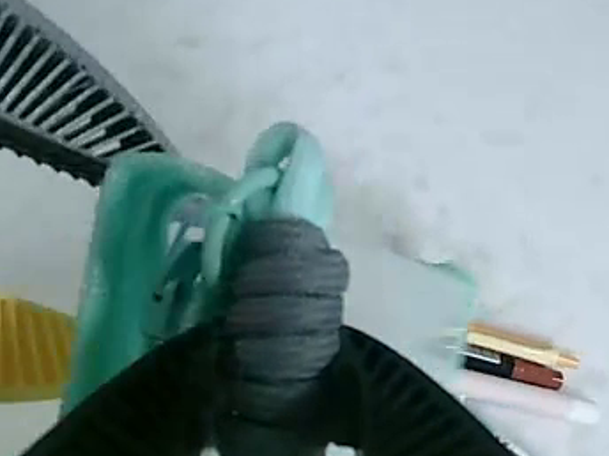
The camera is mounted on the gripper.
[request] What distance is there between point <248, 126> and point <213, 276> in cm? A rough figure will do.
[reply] 26 cm.
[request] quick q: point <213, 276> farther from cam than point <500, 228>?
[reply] Nope.
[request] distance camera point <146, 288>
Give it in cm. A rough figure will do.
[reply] 16 cm.
